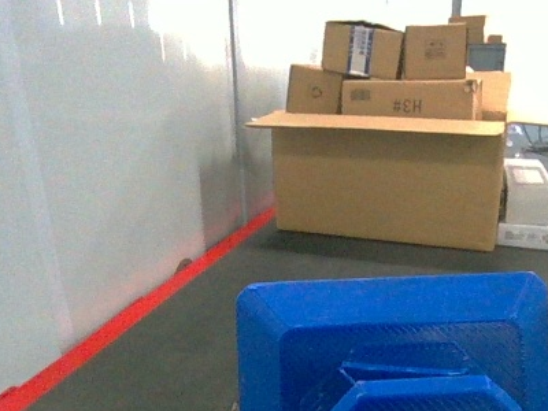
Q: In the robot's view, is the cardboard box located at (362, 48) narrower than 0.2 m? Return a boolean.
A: true
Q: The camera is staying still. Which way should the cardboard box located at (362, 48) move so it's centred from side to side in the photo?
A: left
